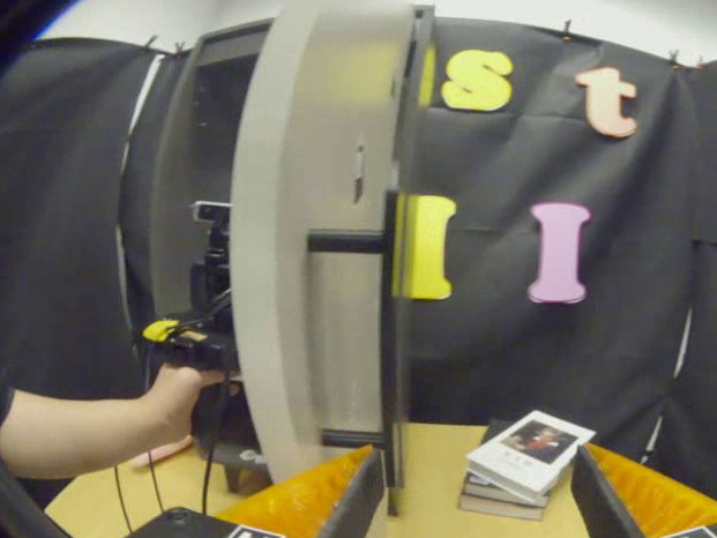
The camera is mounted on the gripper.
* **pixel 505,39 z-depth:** 84cm
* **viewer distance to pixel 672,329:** 73cm
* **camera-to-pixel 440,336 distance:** 87cm
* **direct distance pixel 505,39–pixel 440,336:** 99cm
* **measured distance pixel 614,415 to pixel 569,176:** 78cm
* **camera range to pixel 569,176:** 81cm
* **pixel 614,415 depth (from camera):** 78cm
